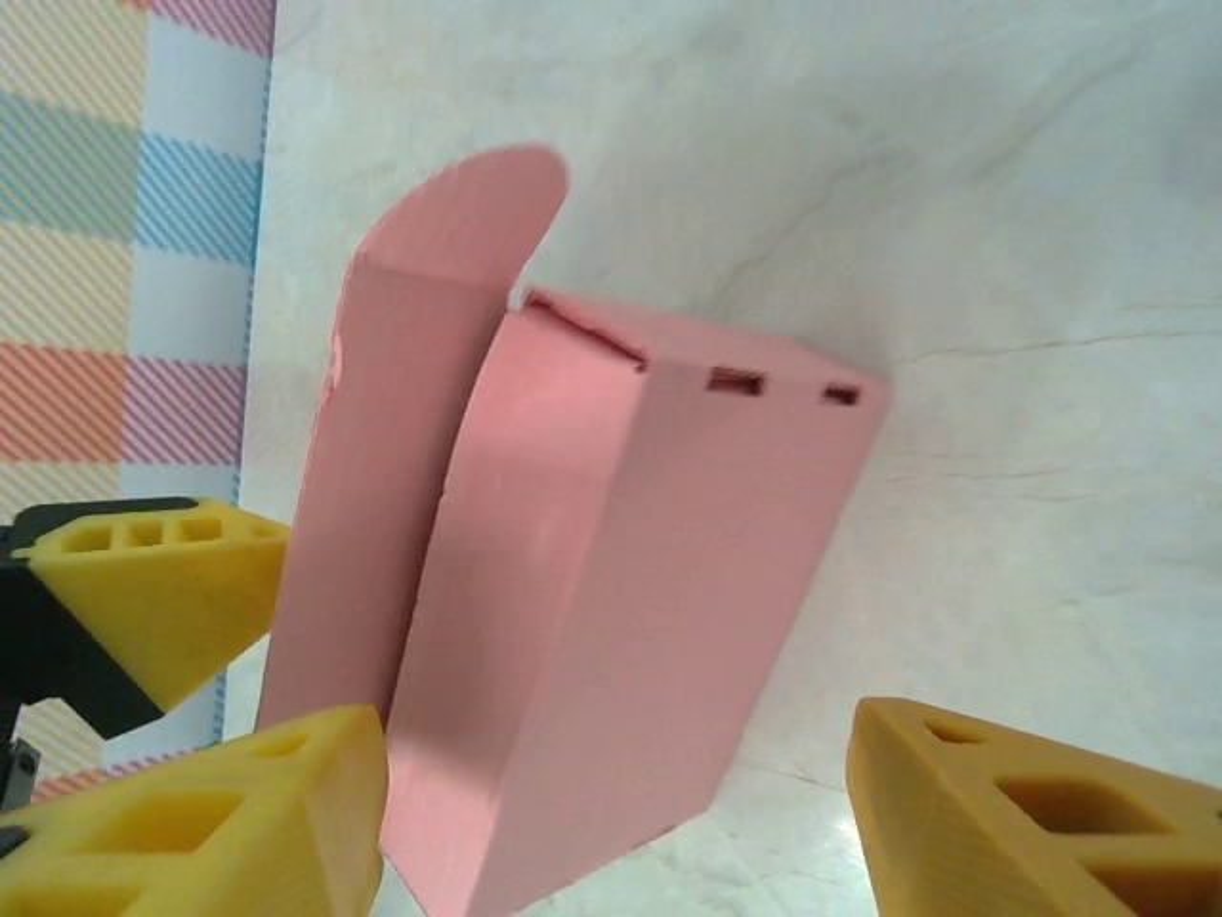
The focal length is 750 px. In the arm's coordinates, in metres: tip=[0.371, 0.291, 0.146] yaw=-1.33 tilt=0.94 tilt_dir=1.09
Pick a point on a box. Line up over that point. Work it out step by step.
Box: pixel (613, 633)
Spot straight below the gripper: (998, 637)
Error right in the image ≈ -0.050 m
Error up in the image ≈ 0.004 m
Image right, in the arm's axes = (cos(yaw), sin(yaw)) = (cos(-1.33), sin(-1.33)) = (0.238, -0.971)
Image up, in the arm's axes = (-sin(yaw), cos(yaw)) = (0.971, 0.238)
Move = error right × image right + error up × image up = -0.050 × (0.238, -0.971) + 0.004 × (0.971, 0.238) = (-0.008, 0.050) m
Target = tip + move = (0.371, 0.291) + (-0.008, 0.050) = (0.363, 0.341) m
Length of the move = √((-0.008)² + 0.050²) = 0.051 m
Lined up already (within 0.02 m)? 0.051 ≥ 0.02, so no
